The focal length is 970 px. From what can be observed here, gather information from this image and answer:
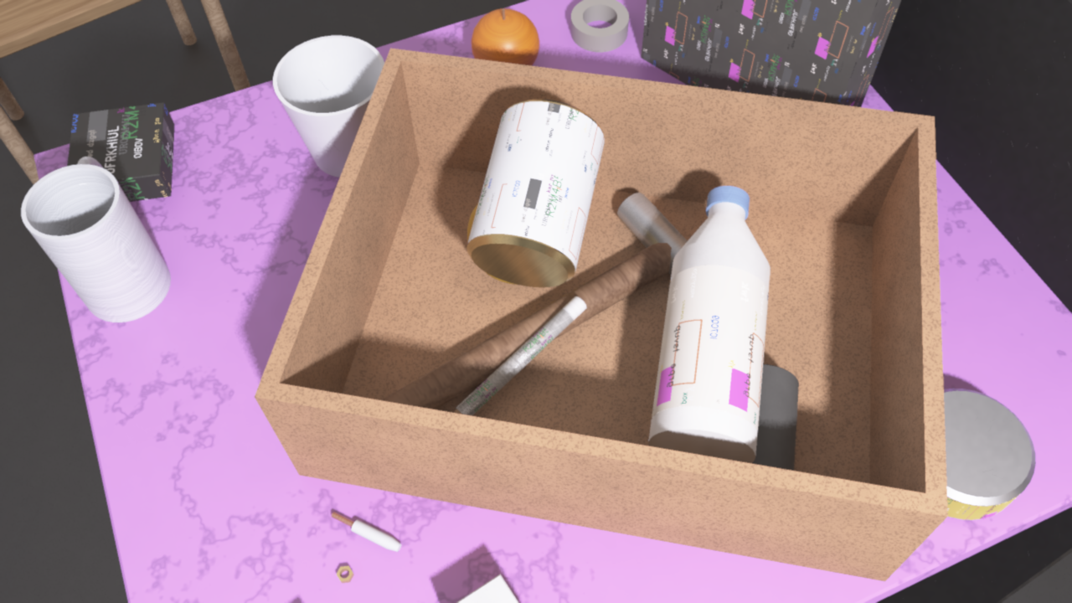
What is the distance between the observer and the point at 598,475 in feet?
1.890

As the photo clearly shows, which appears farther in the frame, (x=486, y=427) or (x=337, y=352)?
(x=337, y=352)

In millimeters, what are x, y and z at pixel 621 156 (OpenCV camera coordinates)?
(68, -115, 770)

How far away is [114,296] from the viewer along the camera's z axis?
72.0 cm

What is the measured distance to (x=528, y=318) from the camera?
0.713m

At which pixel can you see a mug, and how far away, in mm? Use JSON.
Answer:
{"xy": [102, 251], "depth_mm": 681}

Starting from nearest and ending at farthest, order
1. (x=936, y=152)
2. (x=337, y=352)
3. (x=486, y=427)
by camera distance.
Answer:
1. (x=486, y=427)
2. (x=337, y=352)
3. (x=936, y=152)

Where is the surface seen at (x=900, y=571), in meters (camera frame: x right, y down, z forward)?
(0.238, 0.177, 0.635)

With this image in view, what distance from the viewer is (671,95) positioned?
27.73 inches

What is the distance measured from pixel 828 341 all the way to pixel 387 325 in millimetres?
332

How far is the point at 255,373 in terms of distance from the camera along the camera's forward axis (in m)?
0.723

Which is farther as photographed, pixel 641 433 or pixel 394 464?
pixel 641 433

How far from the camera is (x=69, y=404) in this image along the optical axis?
162.8cm

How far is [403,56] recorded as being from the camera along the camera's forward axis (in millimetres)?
730

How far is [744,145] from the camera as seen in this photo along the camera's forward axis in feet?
2.405

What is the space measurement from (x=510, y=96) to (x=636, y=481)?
31.9 centimetres

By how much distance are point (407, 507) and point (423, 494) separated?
0.58 inches

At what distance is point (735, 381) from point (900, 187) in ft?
0.727
